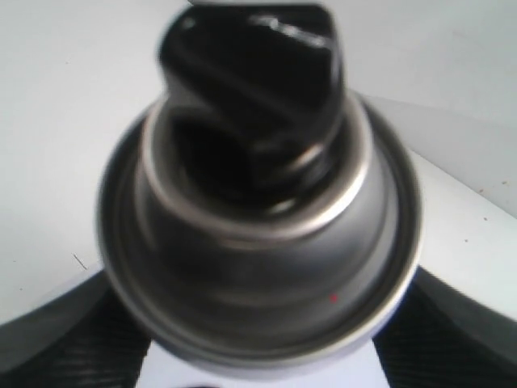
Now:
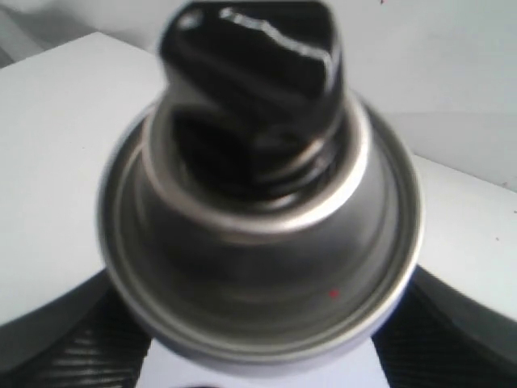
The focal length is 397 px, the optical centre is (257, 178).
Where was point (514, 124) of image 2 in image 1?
[511, 136]
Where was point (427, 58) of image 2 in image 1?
[448, 53]
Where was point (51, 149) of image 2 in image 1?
[31, 57]
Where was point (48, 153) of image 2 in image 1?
[27, 61]
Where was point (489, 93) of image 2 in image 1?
[498, 102]
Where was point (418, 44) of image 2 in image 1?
[444, 37]
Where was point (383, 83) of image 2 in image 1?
[396, 68]
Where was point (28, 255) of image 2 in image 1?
out of view
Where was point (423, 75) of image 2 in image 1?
[439, 69]
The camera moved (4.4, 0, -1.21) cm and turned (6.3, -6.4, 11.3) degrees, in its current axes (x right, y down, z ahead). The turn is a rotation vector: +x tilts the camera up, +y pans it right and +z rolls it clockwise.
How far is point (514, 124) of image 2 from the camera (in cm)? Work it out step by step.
Same point in image 1: (511, 136)
Lens distortion: small
Without the rotation = (511, 136) rotated by (-6.3, 6.4, -11.3) degrees = (564, 121)
Shift in x = 564 - 514 = 50 px
Pixels from centre = 564 - 257 = 307 px
Depth = (focal length × move right - pixels from centre × move ahead) / shift = (397 × 4.4 - 307 × (-1.21)) / 50 = (1746.8 - (-371.47)) / 50 = 2118.27 / 50 = 42.4 cm
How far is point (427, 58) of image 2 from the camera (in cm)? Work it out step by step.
Same point in image 1: (448, 53)
Lens distortion: small
Without the rotation = (448, 53) rotated by (-6.3, 6.4, -11.3) degrees = (472, 54)
Shift in x = 472 - 427 = 45 px
Pixels from centre = 472 - 257 = 215 px
Depth = (focal length × move right - pixels from centre × move ahead) / shift = (397 × 4.4 - 215 × (-1.21)) / 45 = (1746.8 - (-260.15)) / 45 = 2006.95 / 45 = 44.6 cm
